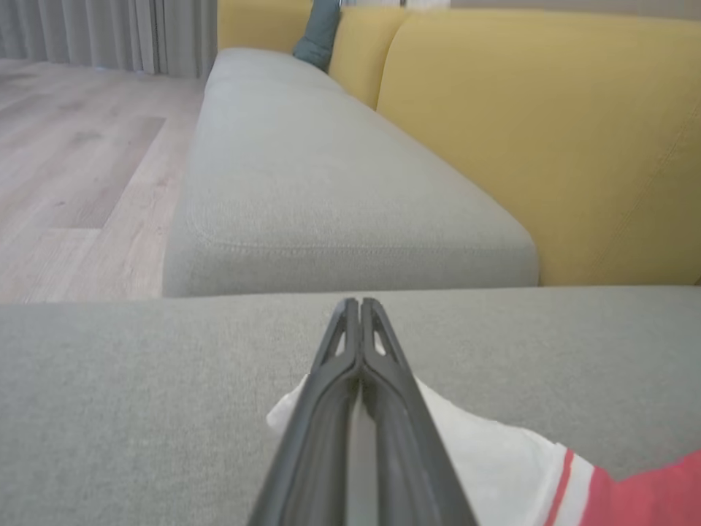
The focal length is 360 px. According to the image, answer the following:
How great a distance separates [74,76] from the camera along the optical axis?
96.85 inches

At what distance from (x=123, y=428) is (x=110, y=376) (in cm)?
4.1

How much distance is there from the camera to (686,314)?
37.6 centimetres

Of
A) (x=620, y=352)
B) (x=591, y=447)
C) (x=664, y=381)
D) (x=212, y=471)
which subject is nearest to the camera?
(x=212, y=471)

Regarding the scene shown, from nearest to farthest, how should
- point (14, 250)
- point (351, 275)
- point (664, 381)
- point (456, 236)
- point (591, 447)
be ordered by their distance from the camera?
1. point (591, 447)
2. point (664, 381)
3. point (351, 275)
4. point (456, 236)
5. point (14, 250)

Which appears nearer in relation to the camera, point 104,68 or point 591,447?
point 591,447

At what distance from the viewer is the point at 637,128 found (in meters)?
0.48

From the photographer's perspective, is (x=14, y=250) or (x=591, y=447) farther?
(x=14, y=250)

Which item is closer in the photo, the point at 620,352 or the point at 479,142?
the point at 620,352

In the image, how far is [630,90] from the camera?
1.622ft

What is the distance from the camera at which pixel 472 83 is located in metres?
0.84

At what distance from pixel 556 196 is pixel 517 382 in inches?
18.69

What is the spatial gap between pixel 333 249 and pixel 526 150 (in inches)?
17.97

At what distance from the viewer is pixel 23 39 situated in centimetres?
265.2

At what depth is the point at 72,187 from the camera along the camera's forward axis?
1.16 meters

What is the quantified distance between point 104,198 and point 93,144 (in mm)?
547

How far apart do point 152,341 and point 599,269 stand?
2.040 ft

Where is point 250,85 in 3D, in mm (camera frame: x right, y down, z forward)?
(-309, -550, 1128)

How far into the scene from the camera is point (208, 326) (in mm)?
255

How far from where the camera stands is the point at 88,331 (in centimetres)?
23.7

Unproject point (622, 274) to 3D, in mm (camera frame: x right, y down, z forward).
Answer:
(439, 18, 557)

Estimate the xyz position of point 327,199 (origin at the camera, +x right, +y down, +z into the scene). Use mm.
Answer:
(-32, -88, 504)

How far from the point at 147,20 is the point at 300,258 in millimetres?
3341
